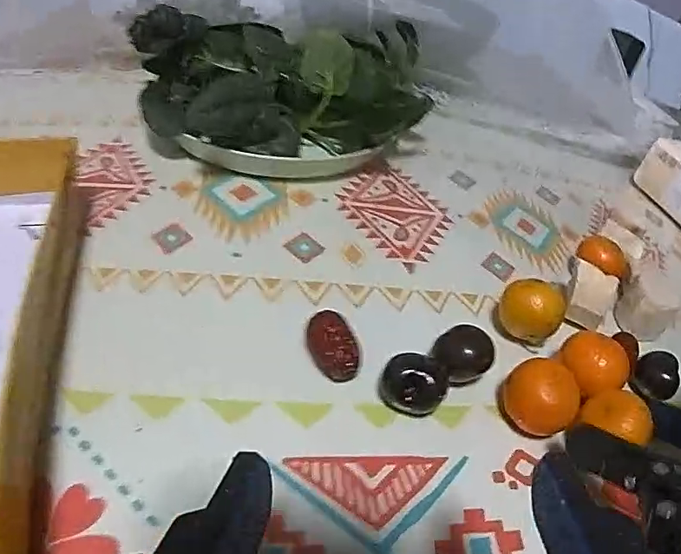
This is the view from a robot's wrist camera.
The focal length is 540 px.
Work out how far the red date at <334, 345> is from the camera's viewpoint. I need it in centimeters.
22.2
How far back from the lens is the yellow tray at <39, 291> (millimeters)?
191
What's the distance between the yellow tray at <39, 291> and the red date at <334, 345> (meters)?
0.126
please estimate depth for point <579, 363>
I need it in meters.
0.230
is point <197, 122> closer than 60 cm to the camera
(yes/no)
yes
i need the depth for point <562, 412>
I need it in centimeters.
20.9
